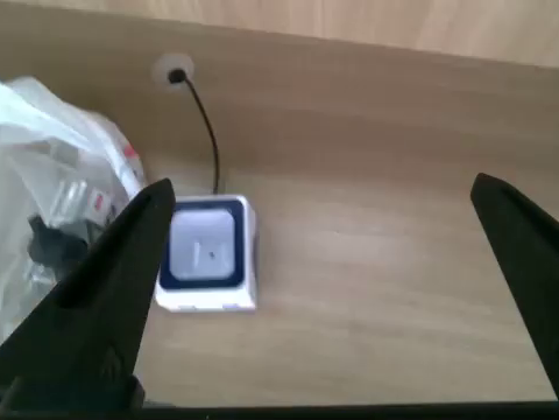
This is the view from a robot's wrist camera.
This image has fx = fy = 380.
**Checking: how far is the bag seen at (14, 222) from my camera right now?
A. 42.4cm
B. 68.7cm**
A

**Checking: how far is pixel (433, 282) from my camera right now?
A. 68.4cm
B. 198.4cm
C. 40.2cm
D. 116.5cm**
C

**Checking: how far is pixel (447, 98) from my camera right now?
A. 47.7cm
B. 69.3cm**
A

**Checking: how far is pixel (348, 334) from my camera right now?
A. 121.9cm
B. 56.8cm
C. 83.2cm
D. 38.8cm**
D

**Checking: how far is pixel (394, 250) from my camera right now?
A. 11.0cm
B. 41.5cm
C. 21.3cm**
B

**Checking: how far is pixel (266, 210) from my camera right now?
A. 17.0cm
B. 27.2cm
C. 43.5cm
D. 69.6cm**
C

